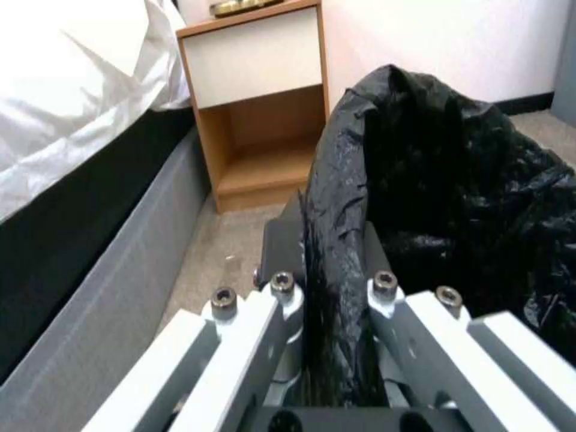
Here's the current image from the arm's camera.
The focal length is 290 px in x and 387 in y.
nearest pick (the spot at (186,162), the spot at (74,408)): spot at (74,408)
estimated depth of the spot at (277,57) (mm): 793
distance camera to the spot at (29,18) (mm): 405
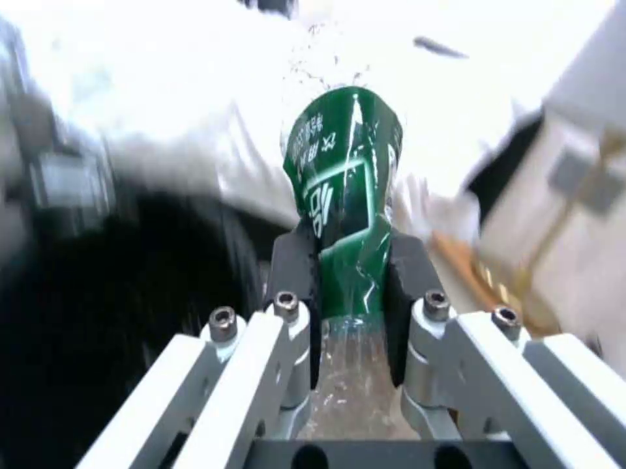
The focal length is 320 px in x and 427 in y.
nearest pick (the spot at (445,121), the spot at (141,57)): spot at (141,57)
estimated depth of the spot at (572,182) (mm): 916
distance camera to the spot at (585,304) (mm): 854
